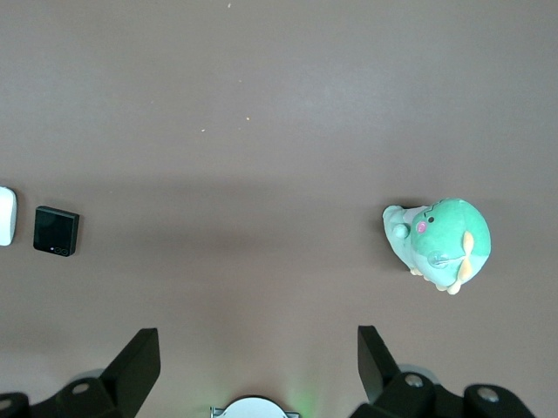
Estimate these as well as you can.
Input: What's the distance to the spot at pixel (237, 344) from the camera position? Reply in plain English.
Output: Measured from the camera, the spot at pixel (237, 344) is 26.8 in away.
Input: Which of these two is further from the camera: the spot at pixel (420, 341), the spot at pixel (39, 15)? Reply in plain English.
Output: Of the pair the spot at pixel (420, 341) and the spot at pixel (39, 15), the one farther out is the spot at pixel (420, 341).
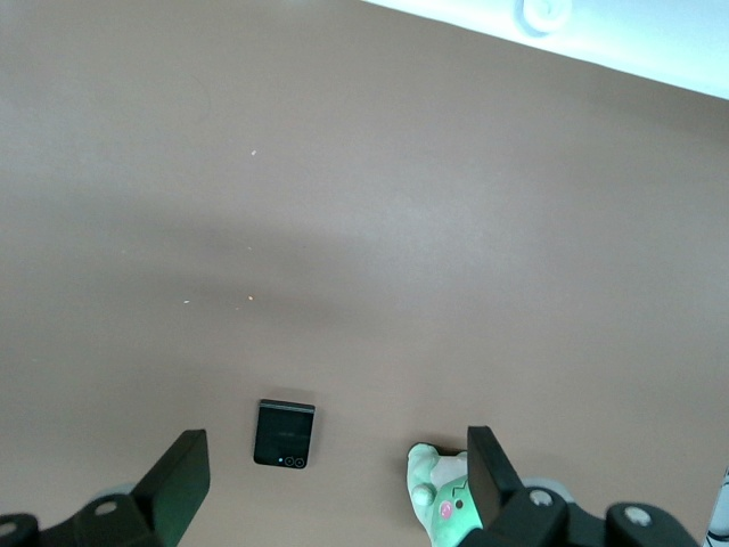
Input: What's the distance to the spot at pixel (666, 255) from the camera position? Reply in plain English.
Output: Measured from the camera, the spot at pixel (666, 255) is 23.0 in away.
